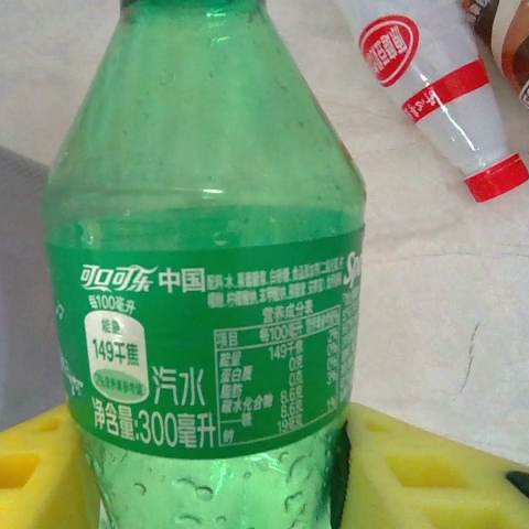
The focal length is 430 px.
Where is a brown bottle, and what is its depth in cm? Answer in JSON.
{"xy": [522, 30], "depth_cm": 23.1}
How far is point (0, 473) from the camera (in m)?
0.071
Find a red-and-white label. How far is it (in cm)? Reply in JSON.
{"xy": [390, 39], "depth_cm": 24.6}
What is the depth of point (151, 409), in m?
0.066
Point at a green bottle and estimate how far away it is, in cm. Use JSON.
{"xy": [204, 198], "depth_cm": 6.3}
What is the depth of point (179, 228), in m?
0.062
